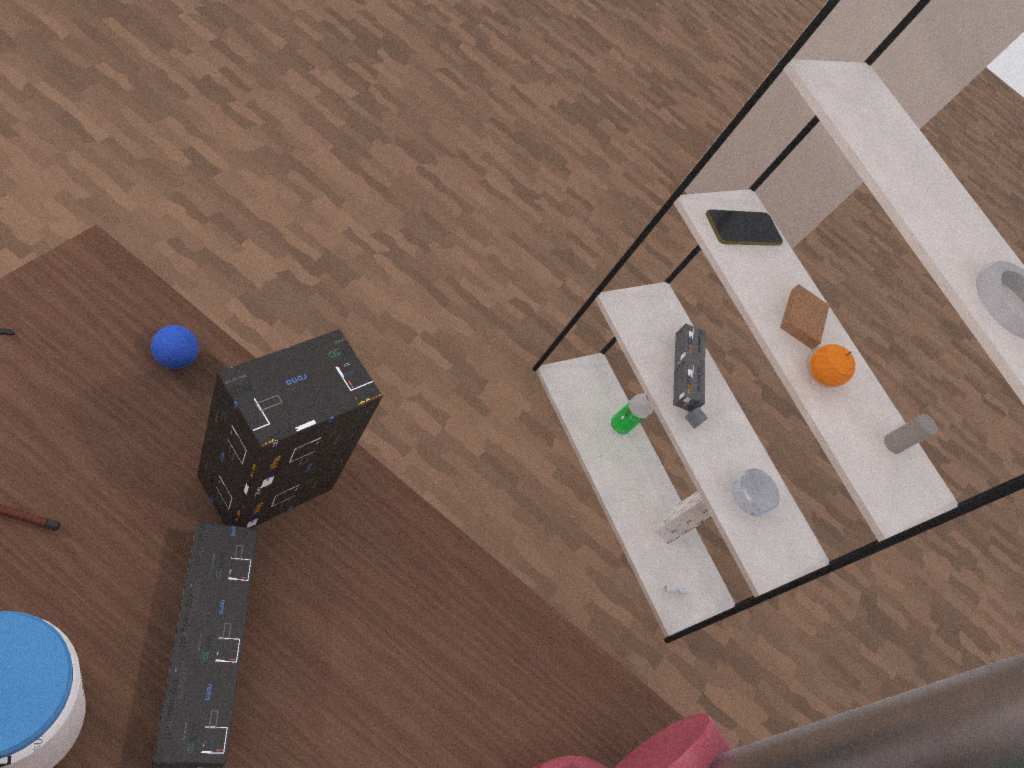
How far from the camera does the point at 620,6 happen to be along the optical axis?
2841 millimetres

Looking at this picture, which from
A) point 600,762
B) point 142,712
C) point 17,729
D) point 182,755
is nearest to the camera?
point 17,729

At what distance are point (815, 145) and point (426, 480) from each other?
1403 millimetres

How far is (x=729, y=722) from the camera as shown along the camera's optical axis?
159.4cm

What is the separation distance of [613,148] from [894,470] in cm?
146.0

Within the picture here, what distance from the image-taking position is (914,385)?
2404 mm

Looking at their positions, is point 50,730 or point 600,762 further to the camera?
point 600,762

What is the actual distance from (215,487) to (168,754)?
20.4 centimetres

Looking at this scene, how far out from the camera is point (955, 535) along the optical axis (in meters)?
2.140

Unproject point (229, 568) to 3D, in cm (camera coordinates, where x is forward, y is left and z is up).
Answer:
(62.7, 22.3, -14.5)

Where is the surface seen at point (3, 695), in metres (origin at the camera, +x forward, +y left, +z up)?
(0.455, 0.291, -0.178)

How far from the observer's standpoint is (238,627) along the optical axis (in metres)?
0.609

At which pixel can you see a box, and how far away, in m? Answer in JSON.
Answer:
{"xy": [284, 428], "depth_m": 0.552}

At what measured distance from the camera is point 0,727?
44.7 centimetres

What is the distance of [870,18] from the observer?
1.893 metres

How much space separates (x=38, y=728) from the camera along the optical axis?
45.4 cm

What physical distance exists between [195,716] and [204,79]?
1715 mm
